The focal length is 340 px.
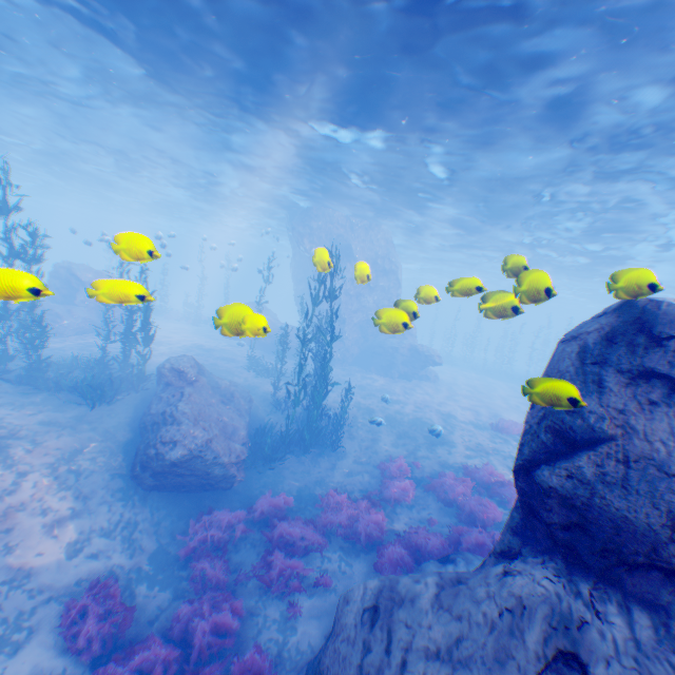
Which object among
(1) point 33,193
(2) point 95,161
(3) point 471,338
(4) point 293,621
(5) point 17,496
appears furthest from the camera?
(1) point 33,193

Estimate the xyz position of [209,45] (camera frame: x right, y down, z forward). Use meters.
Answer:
(-4.10, -9.32, 10.79)

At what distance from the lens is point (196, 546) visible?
31.2 feet

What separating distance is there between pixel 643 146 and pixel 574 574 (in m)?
14.3

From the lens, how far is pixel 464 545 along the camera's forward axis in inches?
354

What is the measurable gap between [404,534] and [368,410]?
8720 mm

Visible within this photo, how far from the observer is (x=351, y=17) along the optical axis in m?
8.67

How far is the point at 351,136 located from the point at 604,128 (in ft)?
30.4

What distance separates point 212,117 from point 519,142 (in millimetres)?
13363

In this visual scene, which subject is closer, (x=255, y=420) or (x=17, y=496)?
(x=17, y=496)

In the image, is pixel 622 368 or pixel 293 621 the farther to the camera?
pixel 293 621

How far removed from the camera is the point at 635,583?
3992 mm

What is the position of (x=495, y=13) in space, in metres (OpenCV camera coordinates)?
(3.64, -7.50, 7.80)

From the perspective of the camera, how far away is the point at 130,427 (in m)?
12.2

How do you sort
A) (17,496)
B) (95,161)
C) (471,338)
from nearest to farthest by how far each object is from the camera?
1. (17,496)
2. (95,161)
3. (471,338)

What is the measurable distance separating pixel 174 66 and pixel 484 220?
19606 millimetres

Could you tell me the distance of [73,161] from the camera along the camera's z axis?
2867 centimetres

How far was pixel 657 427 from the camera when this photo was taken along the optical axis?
419 centimetres

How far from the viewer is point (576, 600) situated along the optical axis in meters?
3.98

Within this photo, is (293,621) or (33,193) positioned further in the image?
(33,193)

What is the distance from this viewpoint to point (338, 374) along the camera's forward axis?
2544cm

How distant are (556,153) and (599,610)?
49.0 feet

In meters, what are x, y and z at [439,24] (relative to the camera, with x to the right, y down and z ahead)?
(2.53, -7.77, 8.39)
